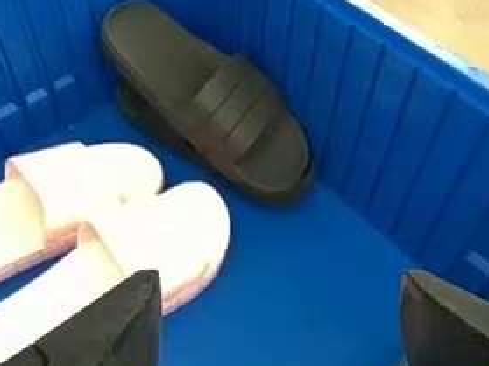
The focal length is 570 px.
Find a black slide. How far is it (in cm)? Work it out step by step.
Location: (198, 97)
Edge pixels: (104, 40), (311, 164)
Size in the image = sqrt((311 - 104)^2 + (164 - 40)^2) = 241 px
True size ≈ 22.8 cm
Distance = focal length * true size / size in the image = 570 * 22.8 / 241 = 53.9 cm
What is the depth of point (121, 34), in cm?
54.1
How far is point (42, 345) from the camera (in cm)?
7.3
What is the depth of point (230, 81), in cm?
51.1
